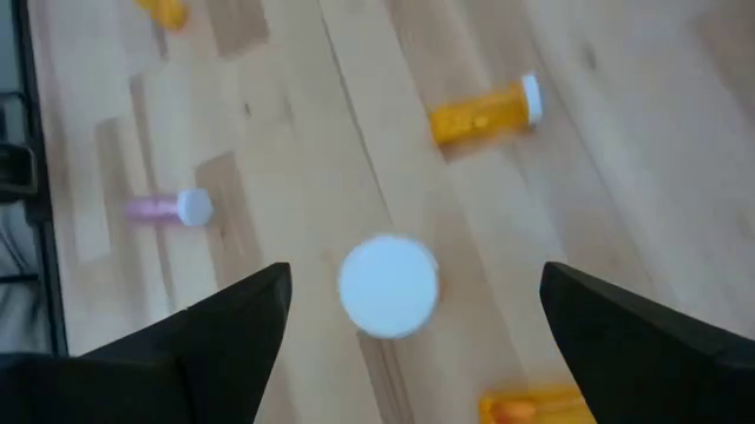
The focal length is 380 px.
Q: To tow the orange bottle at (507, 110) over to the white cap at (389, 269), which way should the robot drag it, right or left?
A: left
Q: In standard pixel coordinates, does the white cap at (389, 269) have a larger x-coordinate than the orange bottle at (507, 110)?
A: no
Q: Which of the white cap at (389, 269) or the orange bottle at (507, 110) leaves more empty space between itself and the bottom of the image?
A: the orange bottle
